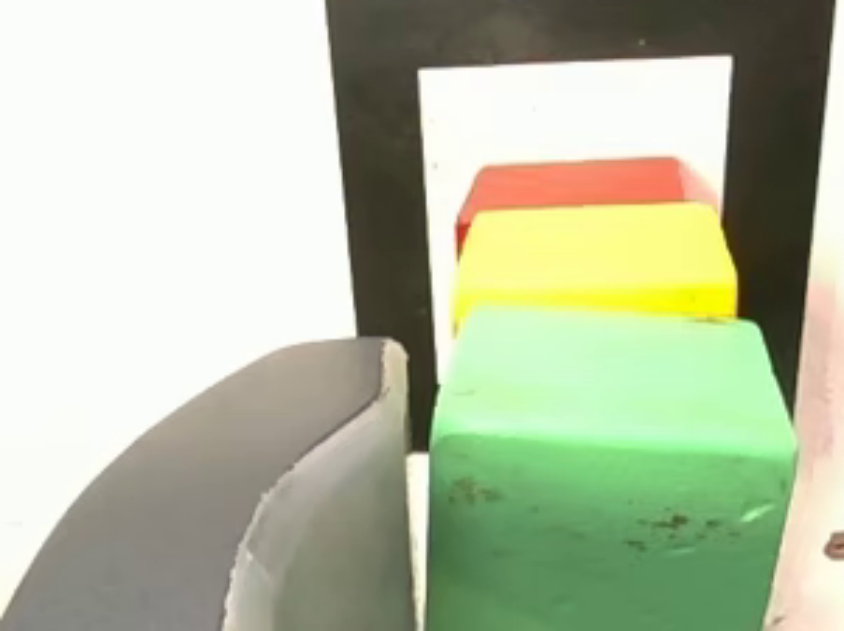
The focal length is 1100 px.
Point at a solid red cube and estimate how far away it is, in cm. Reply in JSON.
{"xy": [632, 178], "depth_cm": 21.3}
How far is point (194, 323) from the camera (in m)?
0.259
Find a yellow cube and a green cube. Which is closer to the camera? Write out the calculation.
Yellow cube: at (612, 256), depth ≈ 16.7 cm
Green cube: at (612, 452), depth ≈ 11.6 cm
Compare the depths: 11.6 < 16.7
Closer to the camera: green cube
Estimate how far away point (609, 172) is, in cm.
21.5
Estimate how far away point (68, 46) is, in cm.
23.3
